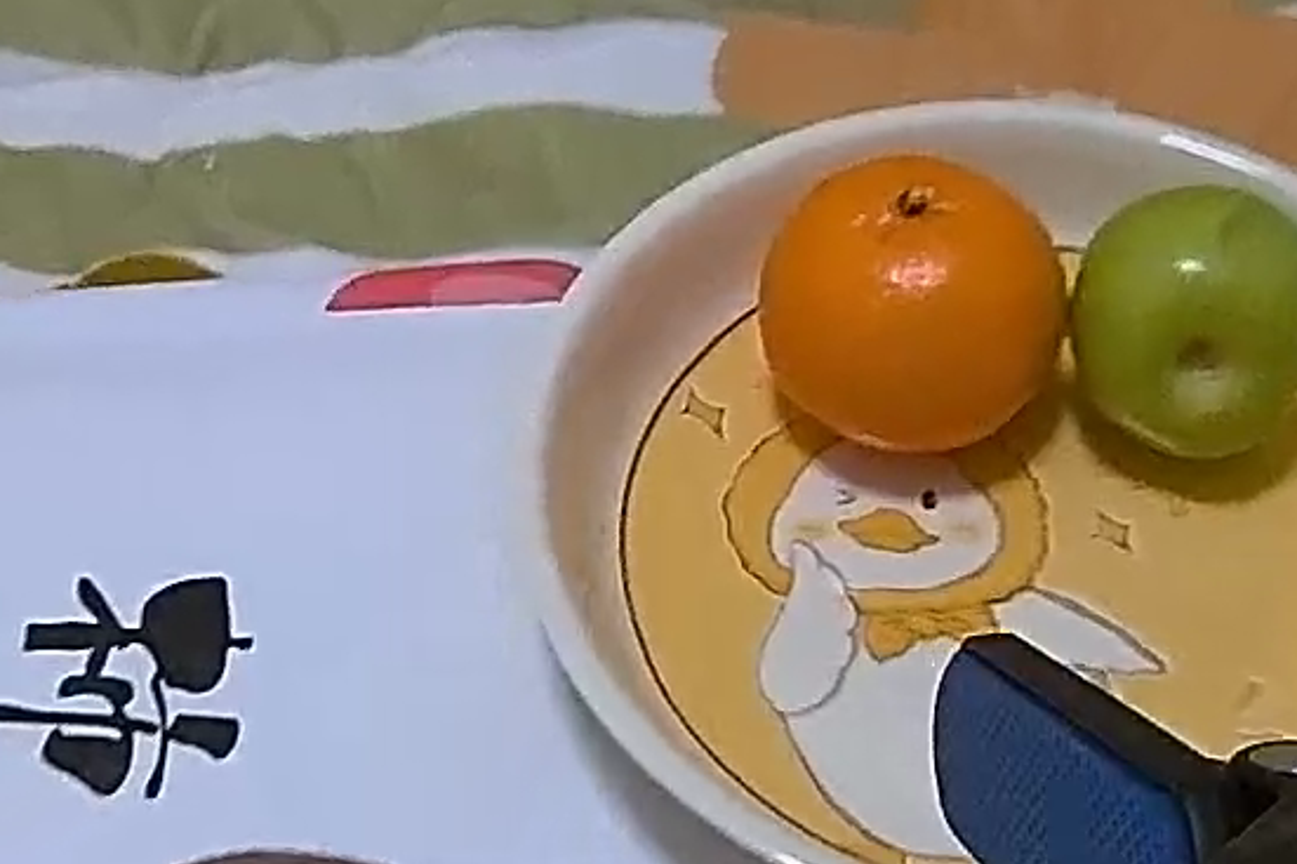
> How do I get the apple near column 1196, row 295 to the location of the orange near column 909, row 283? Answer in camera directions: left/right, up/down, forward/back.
Left: 2.2 inches, up: 0.1 inches, forward: 0.5 inches
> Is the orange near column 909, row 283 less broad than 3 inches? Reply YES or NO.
YES
